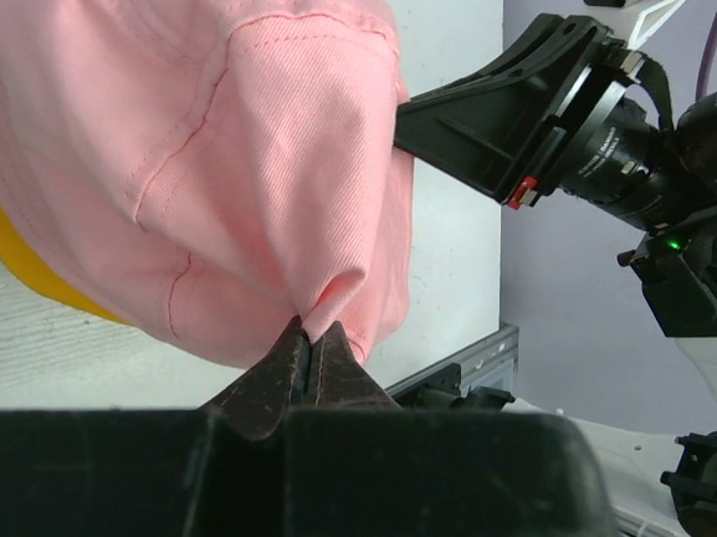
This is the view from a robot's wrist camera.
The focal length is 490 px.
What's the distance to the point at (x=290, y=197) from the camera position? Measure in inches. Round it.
5in
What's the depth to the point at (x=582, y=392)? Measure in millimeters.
858mm
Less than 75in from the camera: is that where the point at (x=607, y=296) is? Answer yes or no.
Yes
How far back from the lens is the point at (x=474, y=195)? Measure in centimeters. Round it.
77cm
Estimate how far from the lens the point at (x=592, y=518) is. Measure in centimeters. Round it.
3cm
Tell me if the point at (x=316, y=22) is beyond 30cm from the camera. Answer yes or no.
No
